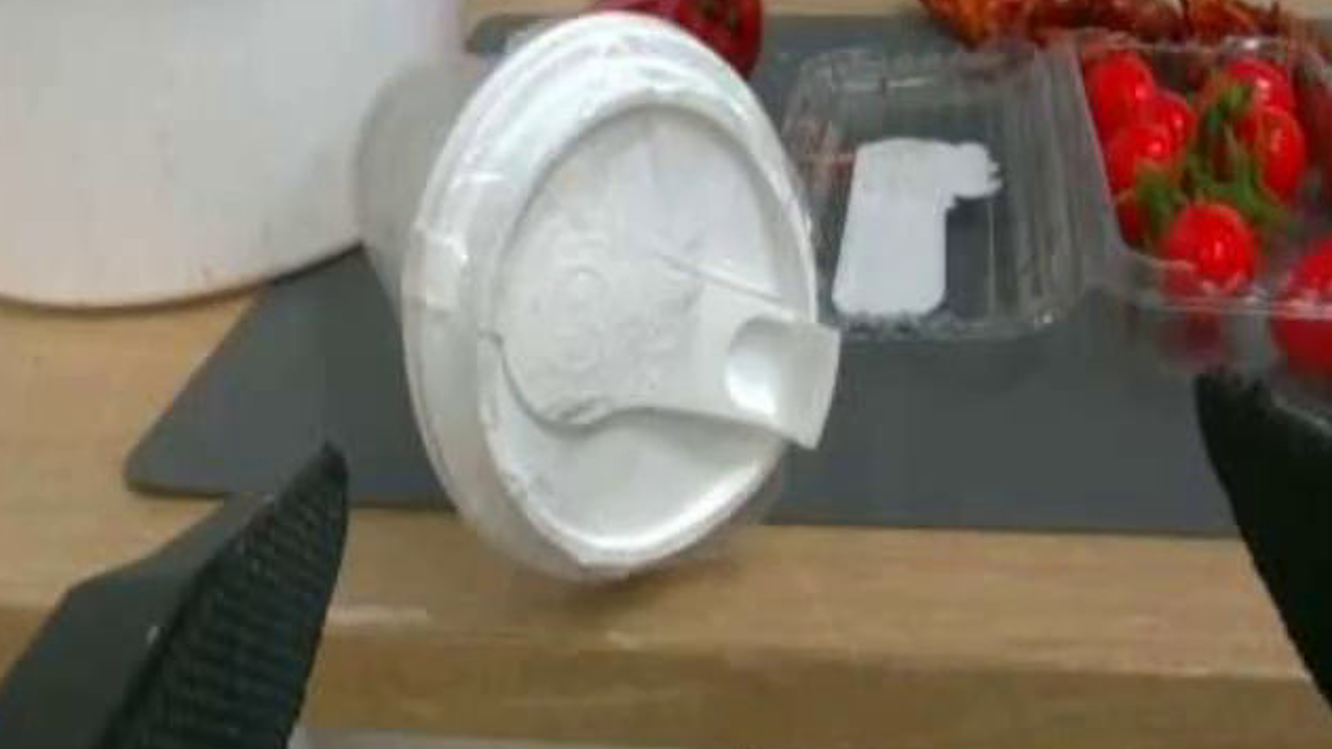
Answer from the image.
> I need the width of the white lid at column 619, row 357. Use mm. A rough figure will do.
81
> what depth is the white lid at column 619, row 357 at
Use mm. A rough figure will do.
198
